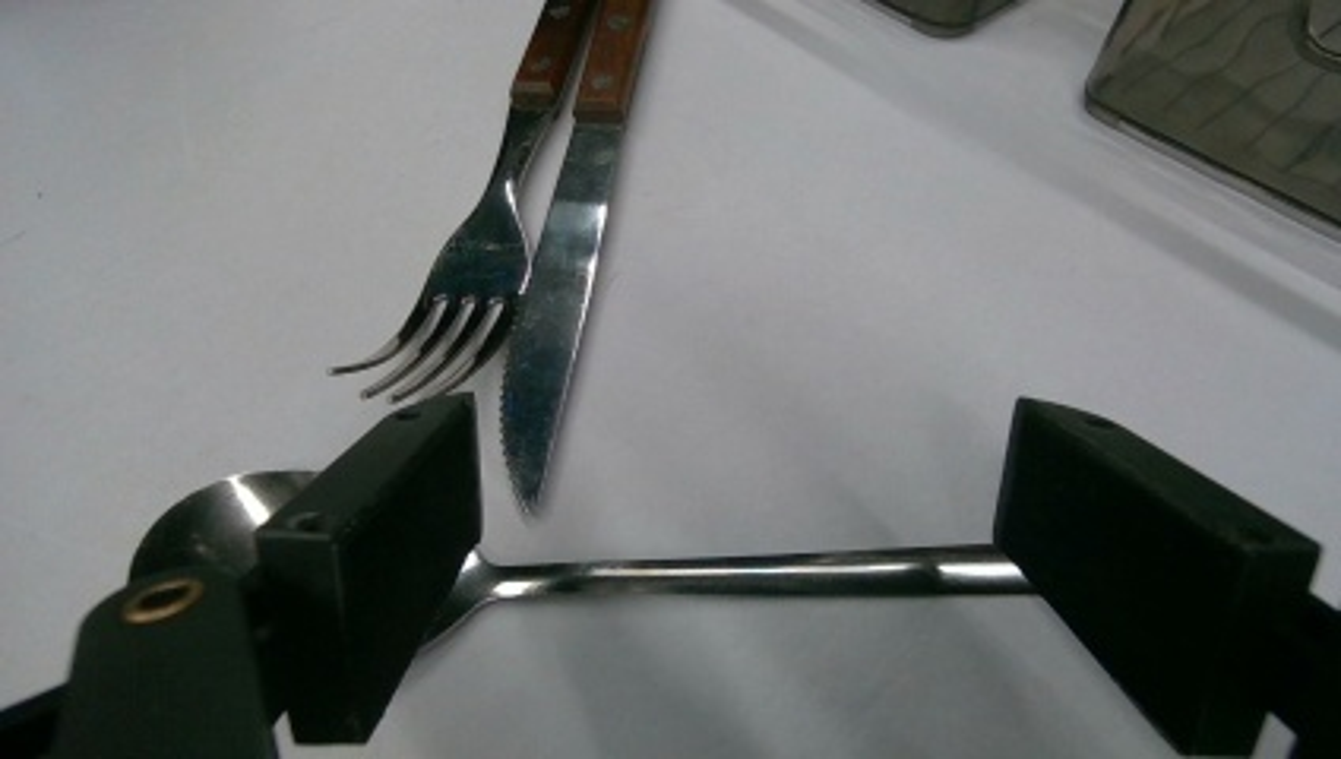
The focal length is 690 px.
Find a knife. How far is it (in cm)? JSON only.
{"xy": [555, 298], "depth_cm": 14.8}
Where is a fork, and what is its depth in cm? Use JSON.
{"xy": [450, 339], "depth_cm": 14.5}
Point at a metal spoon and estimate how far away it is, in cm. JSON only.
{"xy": [207, 526], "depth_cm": 9.6}
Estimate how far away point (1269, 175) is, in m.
0.154
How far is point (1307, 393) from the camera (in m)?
0.129
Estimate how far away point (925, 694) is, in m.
0.104
